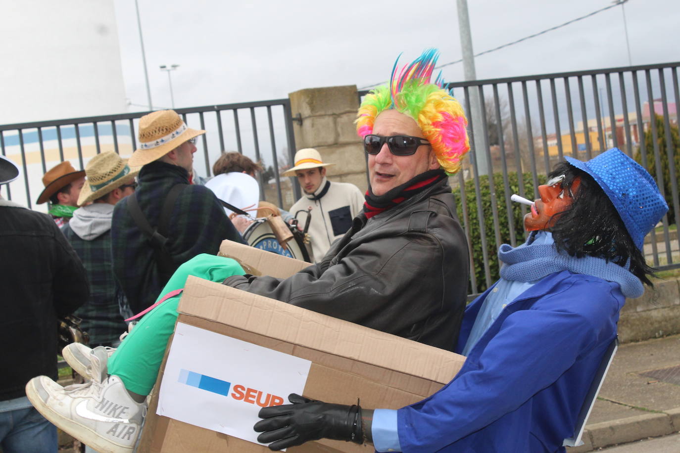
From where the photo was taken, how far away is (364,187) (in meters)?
5.79

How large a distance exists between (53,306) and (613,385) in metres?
4.22

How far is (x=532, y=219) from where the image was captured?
7.05 feet

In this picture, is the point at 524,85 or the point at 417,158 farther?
the point at 524,85

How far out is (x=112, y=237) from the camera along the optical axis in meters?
3.13

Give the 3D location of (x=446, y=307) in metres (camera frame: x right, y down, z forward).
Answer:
(0.33, 0.25, 1.99)

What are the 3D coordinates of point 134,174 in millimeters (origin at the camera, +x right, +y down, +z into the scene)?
(-1246, -314, 3875)

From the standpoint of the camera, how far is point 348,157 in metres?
5.73

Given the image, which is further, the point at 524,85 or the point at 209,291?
the point at 524,85

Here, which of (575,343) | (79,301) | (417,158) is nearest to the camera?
(575,343)

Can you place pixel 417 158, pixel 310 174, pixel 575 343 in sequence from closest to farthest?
pixel 575 343 → pixel 417 158 → pixel 310 174

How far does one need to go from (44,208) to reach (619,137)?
30.9 ft

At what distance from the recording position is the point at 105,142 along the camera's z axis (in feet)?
19.5

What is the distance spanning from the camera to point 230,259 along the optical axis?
226 centimetres

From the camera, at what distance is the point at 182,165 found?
3.27 m

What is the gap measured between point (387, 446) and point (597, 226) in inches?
36.3

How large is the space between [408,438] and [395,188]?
0.83 m

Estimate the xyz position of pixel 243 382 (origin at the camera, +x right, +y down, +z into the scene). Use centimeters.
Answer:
(-28, 46, 186)

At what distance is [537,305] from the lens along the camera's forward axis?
6.05 ft

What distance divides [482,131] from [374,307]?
4488 millimetres

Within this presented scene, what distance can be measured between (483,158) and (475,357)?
929cm

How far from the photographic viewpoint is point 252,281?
6.71 ft

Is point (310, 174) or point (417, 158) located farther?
point (310, 174)
